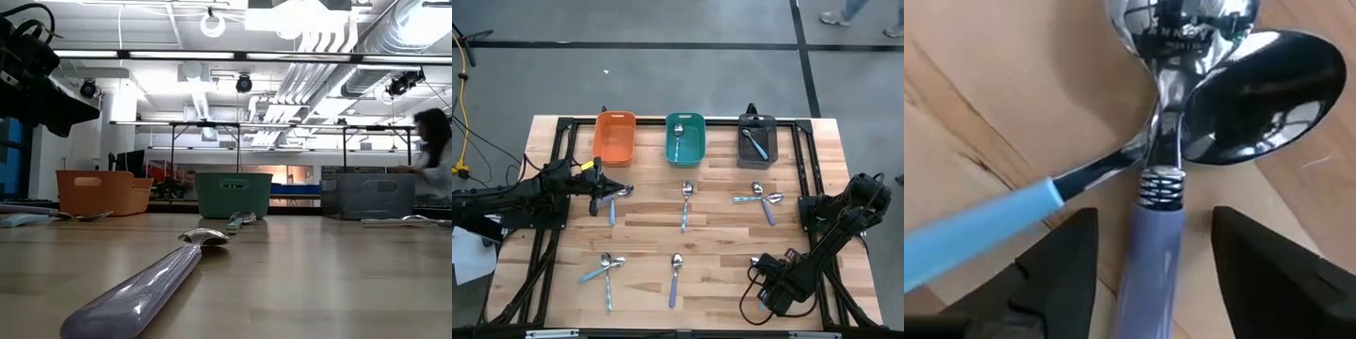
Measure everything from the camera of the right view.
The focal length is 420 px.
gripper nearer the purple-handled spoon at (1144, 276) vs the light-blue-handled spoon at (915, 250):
purple-handled spoon
